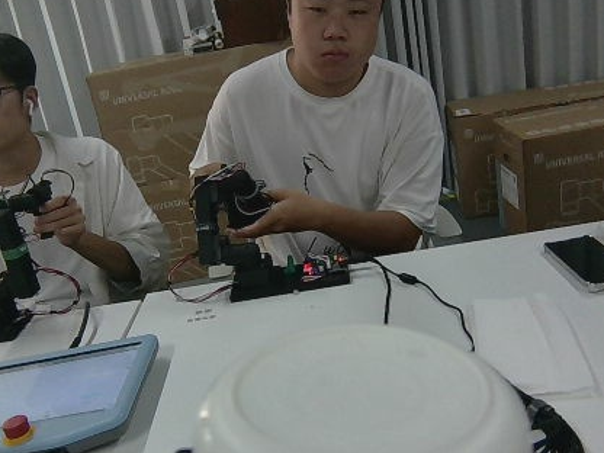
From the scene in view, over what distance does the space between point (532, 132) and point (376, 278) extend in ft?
5.754

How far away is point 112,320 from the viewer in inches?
43.86

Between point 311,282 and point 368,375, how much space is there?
97.1 centimetres

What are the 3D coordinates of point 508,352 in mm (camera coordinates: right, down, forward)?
(254, 155, 829)

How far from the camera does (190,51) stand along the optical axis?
9.307 ft

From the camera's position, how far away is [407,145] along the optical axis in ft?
4.667

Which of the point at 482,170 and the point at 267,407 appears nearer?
the point at 267,407

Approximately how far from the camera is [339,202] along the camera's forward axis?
143.4 cm

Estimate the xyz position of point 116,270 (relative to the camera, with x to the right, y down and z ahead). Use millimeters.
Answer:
(-386, 92, 1409)

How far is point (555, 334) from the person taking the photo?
0.844m

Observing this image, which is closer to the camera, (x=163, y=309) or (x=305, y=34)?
(x=163, y=309)

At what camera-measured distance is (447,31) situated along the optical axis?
10.481ft

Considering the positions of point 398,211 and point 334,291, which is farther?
point 398,211

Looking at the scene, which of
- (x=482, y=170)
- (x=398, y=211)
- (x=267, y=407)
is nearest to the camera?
(x=267, y=407)

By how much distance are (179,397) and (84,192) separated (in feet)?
2.408

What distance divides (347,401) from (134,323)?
102.0 centimetres

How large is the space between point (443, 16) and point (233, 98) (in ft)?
6.668

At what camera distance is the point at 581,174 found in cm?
259.2

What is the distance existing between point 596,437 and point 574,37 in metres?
2.954

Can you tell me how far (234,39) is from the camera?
2.751 metres

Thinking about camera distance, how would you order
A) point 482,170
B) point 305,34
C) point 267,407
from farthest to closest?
1. point 482,170
2. point 305,34
3. point 267,407

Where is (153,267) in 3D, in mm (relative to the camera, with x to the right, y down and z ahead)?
(-325, 91, 1476)

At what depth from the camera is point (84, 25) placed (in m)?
3.094
